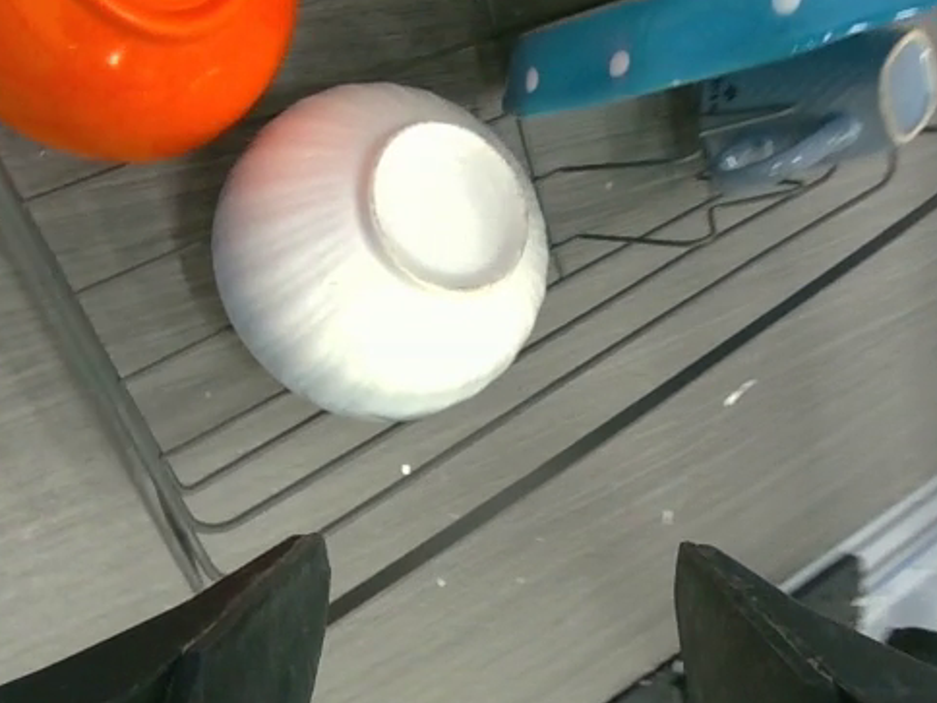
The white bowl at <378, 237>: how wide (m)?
0.10 m.
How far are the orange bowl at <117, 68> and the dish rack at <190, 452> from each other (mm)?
144 mm.
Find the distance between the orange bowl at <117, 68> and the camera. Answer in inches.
8 in.
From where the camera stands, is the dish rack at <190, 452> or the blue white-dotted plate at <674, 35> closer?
The blue white-dotted plate.
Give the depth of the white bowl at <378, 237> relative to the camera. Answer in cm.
24 cm.
